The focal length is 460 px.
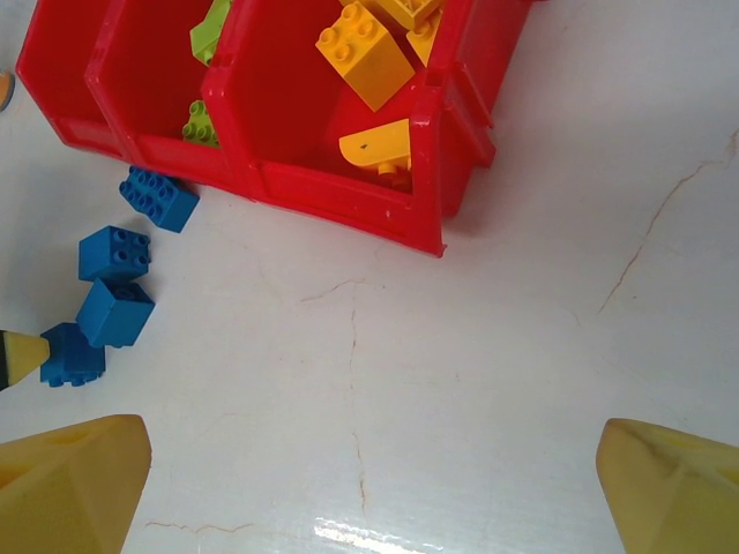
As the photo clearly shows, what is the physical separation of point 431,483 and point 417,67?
0.721ft

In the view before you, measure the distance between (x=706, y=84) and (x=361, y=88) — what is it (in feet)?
0.514

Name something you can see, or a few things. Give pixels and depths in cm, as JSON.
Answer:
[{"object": "tray", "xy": [346, 185], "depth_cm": 21.3}, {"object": "blue legos", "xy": [113, 312], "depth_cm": 31.5}]

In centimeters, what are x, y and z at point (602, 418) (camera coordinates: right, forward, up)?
(9.7, 18.6, -5.8)

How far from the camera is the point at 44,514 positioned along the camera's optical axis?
6.6 centimetres

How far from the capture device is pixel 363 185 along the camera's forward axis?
0.210 m

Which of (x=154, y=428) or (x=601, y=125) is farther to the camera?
(x=154, y=428)

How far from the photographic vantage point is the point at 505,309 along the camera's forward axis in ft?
0.698

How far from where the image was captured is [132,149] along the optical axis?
0.310m

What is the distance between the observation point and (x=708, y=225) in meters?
0.180

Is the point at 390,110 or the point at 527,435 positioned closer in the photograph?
the point at 527,435

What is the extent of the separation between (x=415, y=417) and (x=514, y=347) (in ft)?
0.197

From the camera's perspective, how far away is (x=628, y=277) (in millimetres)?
190

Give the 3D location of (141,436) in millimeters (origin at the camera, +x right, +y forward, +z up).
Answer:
(-46, 93, -33)

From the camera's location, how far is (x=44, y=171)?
46.1 centimetres

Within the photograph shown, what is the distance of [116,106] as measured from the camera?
0.291 meters

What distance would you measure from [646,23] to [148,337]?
356 millimetres

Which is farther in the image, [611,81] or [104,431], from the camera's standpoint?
[611,81]
